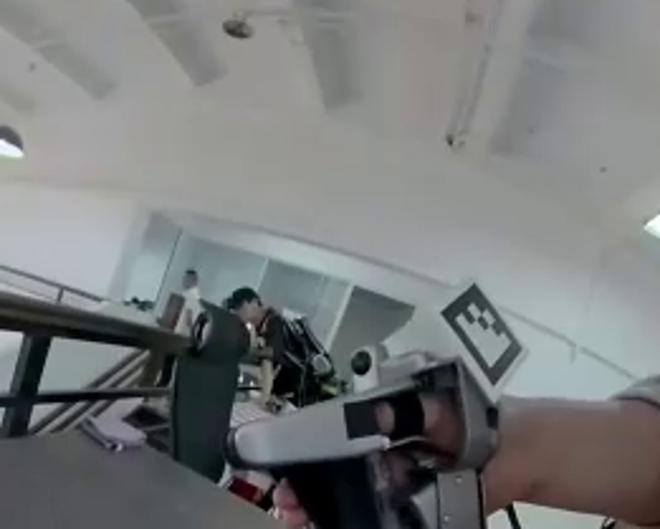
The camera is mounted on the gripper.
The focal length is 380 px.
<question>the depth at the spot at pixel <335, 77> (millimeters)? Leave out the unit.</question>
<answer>3887</answer>
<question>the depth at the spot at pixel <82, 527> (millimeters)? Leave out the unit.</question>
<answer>364</answer>
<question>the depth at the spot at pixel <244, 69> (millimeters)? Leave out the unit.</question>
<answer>4238</answer>
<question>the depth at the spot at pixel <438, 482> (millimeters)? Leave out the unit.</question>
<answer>203</answer>
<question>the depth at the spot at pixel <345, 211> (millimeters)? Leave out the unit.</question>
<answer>4103</answer>
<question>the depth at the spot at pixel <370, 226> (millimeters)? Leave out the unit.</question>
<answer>4039</answer>
